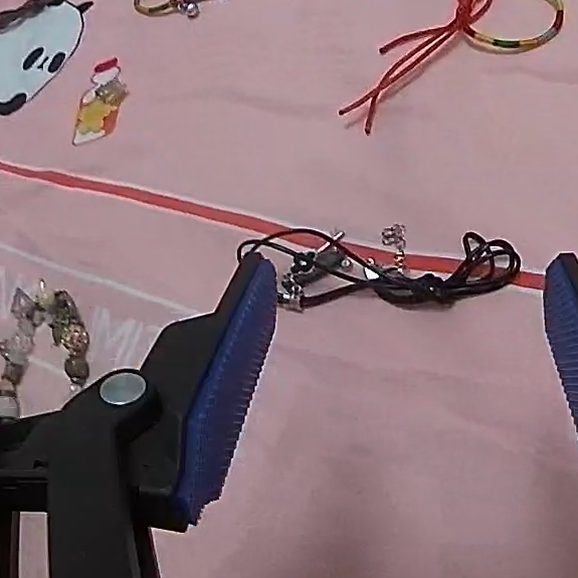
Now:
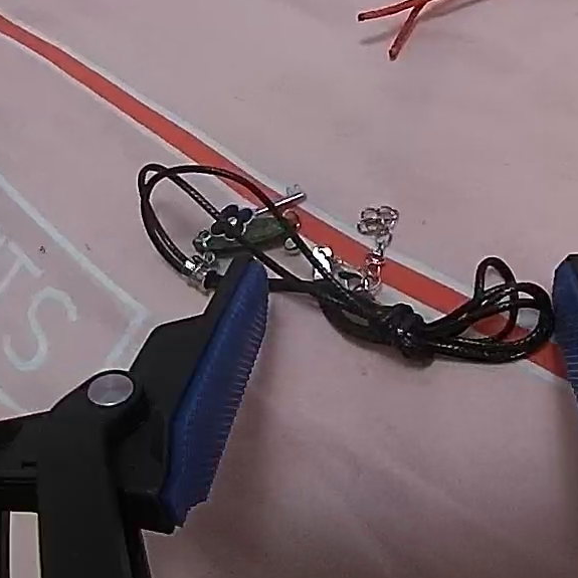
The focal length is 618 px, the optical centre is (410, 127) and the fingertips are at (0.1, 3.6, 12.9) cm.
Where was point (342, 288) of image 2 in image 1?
[389, 278]
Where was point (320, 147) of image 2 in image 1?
[346, 201]
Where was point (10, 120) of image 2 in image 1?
[112, 246]
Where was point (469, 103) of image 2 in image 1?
[428, 148]
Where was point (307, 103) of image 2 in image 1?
[325, 177]
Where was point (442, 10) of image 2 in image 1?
[391, 93]
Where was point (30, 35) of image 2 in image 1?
[98, 183]
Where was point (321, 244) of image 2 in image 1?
[367, 258]
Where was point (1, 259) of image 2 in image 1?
[144, 340]
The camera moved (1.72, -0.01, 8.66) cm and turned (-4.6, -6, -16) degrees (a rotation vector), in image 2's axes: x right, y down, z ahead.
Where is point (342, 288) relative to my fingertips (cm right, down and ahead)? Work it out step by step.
Match in image 1: (389, 278)
Lens distortion: small
With the camera's turn undone = (389, 278) rotated by (4.6, 6, 16) degrees = (419, 224)
Parallax in x = 419 − 342 = 77 px
Pixels from centre = 419 − 410 = 9 px
Depth = (focal length × move right − pixels from centre × move ahead) / parallax = (618 × 1.72 − 9 × 8.66) / 77 = (1062.96 − 77.94) / 77 = 985.02 / 77 = 12.8 cm
Right of the camera = (x − centre x) × depth / focal length = (342 − 410) × 12.8 / 618 = -1.4 cm
Down from the camera = (y − centre y) × depth / focal length = (288 − 127) × 12.8 / 618 = 3.3 cm
Offset = (right, down, depth) − fingertips = (-1.4, 3.3, 12.8) − (0.1, 3.6, 12.9) = (-1.5, -0.3, -0.1) cm
Is that point where the fingertips would close? yes
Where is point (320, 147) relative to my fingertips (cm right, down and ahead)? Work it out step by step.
Match in image 1: (346, 201)
Lens distortion: small
With the camera's turn undone = (346, 201) rotated by (4.6, 6, 16) degrees = (399, 140)
Parallax in x = 399 − 320 = 79 px
Pixels from centre = 399 − 410 = -11 px
Depth = (focal length × move right − pixels from centre × move ahead) / parallax = (618 × 1.72 − (-11) × 8.66) / 79 = (1062.96 − (-95.26)) / 79 = 1158.22 / 79 = 14.7 cm
Right of the camera = (x − centre x) × depth / focal length = (320 − 410) × 14.7 / 618 = -2.1 cm
Down from the camera = (y − centre y) × depth / focal length = (147 − 127) × 14.7 / 618 = 0.5 cm
Offset = (right, down, depth) − fingertips = (-2.1, 0.5, 14.7) − (0.1, 3.6, 12.9) = (-2.2, -3.1, 1.8) cm
Is that point where the fingertips would close? no
